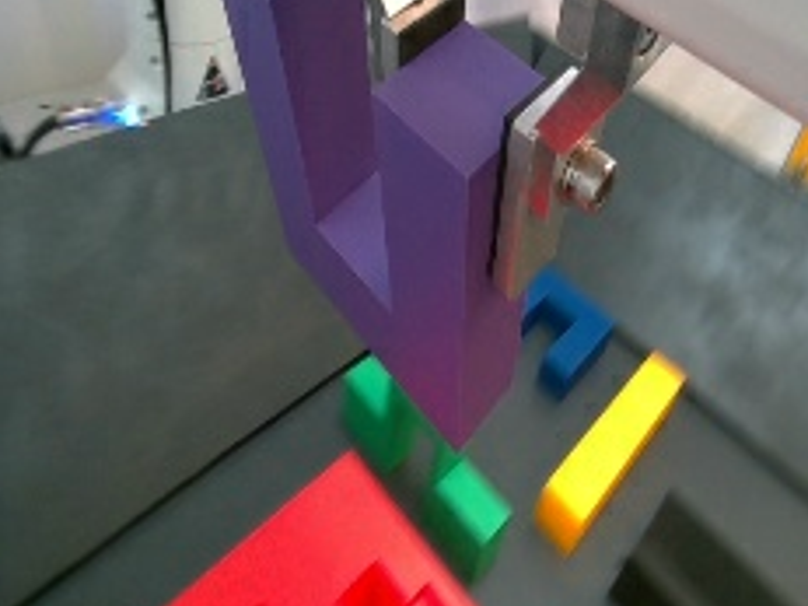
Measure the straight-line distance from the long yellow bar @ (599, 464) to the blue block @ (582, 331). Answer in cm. 14.1cm
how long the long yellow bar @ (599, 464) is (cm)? 20.2cm
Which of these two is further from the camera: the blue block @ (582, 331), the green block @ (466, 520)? The blue block
